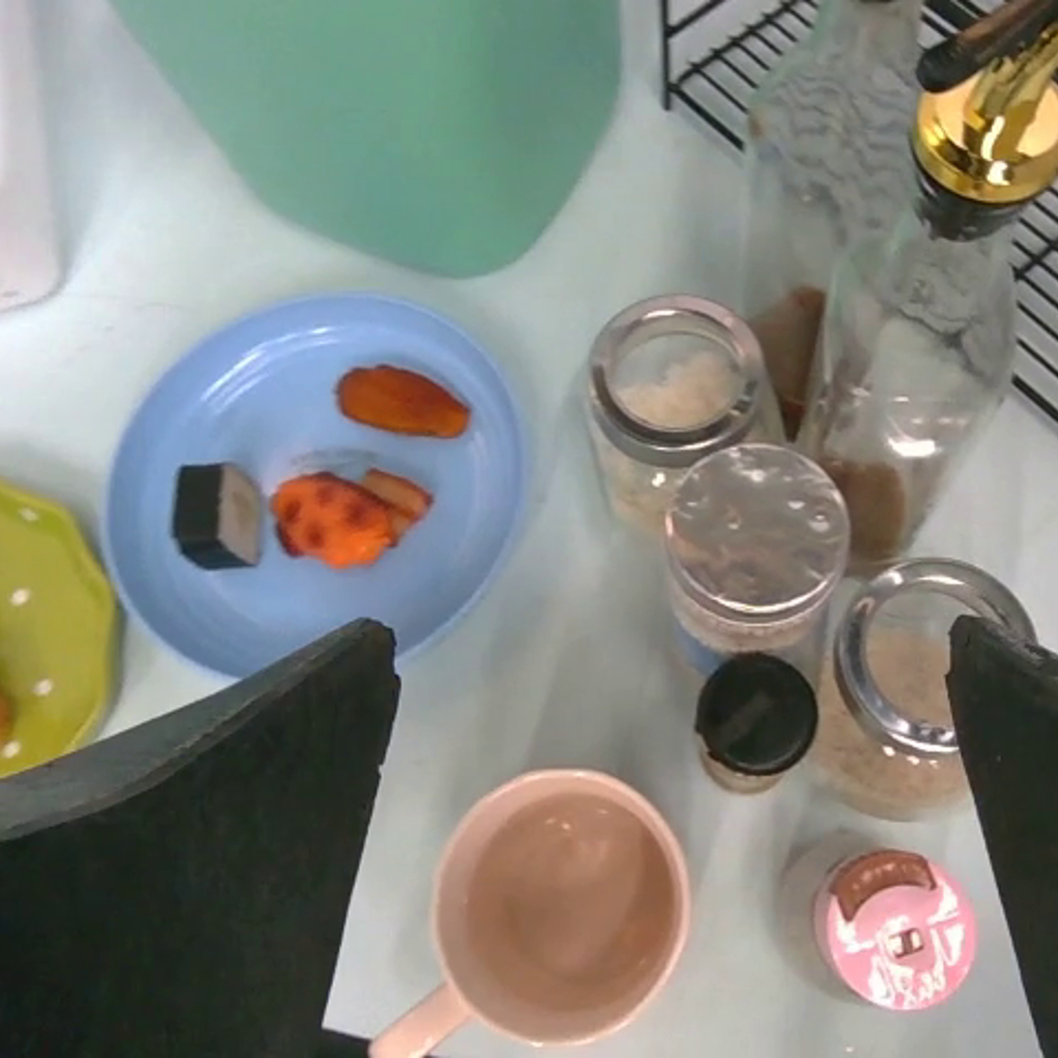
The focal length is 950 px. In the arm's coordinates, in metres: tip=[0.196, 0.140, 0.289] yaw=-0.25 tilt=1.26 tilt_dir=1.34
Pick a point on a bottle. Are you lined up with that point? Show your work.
Bottle: at (915, 364)
Spot straight below the gripper: (716, 811)
Offset right in the picture: about 0.062 m
Offset up in the picture: about 0.101 m
Picture right, in the arm's axes = (cos(yaw), sin(yaw)) = (cos(-0.25), sin(-0.25)) = (0.969, -0.247)
Picture up, in the arm's axes = (-sin(yaw), cos(yaw)) = (0.247, 0.969)
Move = offset right * picture right + offset up * picture up = 0.062 * (0.969, -0.247) + 0.101 * (0.247, 0.969) = (0.085, 0.083) m
New position = tip + move = (0.196, 0.140) + (0.085, 0.083) = (0.281, 0.223) m
Length of the move = sqrt(0.085^2 + 0.083^2) = 0.119 m
Lined up (within 0.02 m)? 0.119 >= 0.02, so no
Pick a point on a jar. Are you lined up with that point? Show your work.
Jar: at (682, 402)
Spot straight below the gripper: (716, 811)
Offset right in the picture: about -0.008 m
Offset up in the picture: about 0.142 m
Picture right, in the arm's axes = (cos(yaw), sin(yaw)) = (cos(-0.25), sin(-0.25)) = (0.969, -0.247)
Picture up, in the arm's axes = (-sin(yaw), cos(yaw)) = (0.247, 0.969)
Move = offset right * picture right + offset up * picture up = -0.008 * (0.969, -0.247) + 0.142 * (0.247, 0.969) = (0.027, 0.140) m
New position = tip + move = (0.196, 0.140) + (0.027, 0.140) = (0.223, 0.280) m
Length of the move = sqrt(0.027^2 + 0.140^2) = 0.143 m
Lined up (within 0.02 m)? 0.143 >= 0.02, so no
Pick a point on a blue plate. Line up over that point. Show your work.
Blue plate: at (241, 408)
Spot straight below the gripper: (716, 811)
Offset right in the picture: about -0.235 m
Offset up in the picture: about 0.193 m
Picture right, in the arm's axes = (cos(yaw), sin(yaw)) = (cos(-0.25), sin(-0.25)) = (0.969, -0.247)
Picture up, in the arm's axes = (-sin(yaw), cos(yaw)) = (0.247, 0.969)
Move = offset right * picture right + offset up * picture up = -0.235 * (0.969, -0.247) + 0.193 * (0.247, 0.969) = (-0.180, 0.245) m
New position = tip + move = (0.196, 0.140) + (-0.180, 0.245) = (0.016, 0.385) m
Length of the move = sqrt((-0.180)^2 + 0.245^2) = 0.304 m
Already lined up (within 0.02 m)? 0.304 >= 0.02, so no
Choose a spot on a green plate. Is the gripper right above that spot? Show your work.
Green plate: at (38, 640)
Spot straight below the gripper: (716, 811)
Offset right in the picture: about -0.309 m
Offset up in the picture: about 0.073 m
Picture right, in the arm's axes = (cos(yaw), sin(yaw)) = (cos(-0.25), sin(-0.25)) = (0.969, -0.247)
Picture up, in the arm's axes = (-sin(yaw), cos(yaw)) = (0.247, 0.969)
Move = offset right * picture right + offset up * picture up = -0.309 * (0.969, -0.247) + 0.073 * (0.247, 0.969) = (-0.281, 0.147) m
New position = tip + move = (0.196, 0.140) + (-0.281, 0.147) = (-0.085, 0.287) m
Length of the move = sqrt((-0.281)^2 + 0.147^2) = 0.317 m
Lined up (within 0.02 m)? 0.317 >= 0.02, so no
